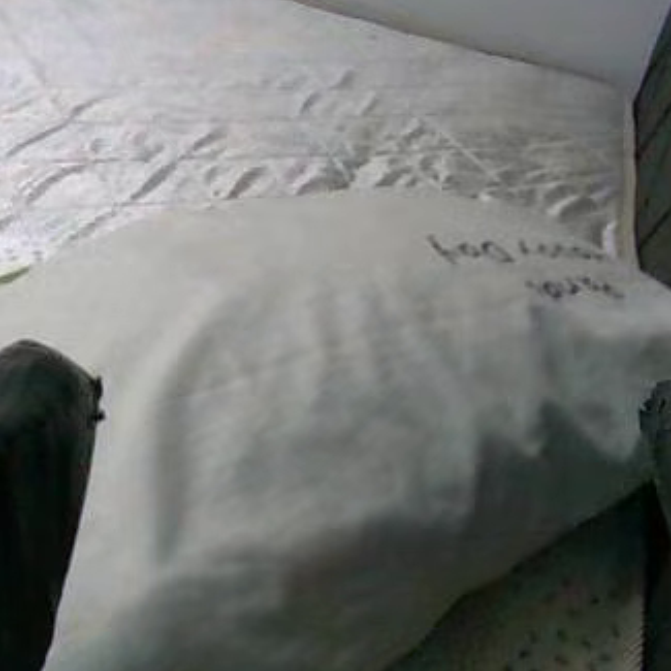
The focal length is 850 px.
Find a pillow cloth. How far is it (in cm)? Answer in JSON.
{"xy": [376, 393], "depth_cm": 41.2}
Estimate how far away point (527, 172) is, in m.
1.057
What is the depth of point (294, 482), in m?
0.369
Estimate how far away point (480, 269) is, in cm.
50.7
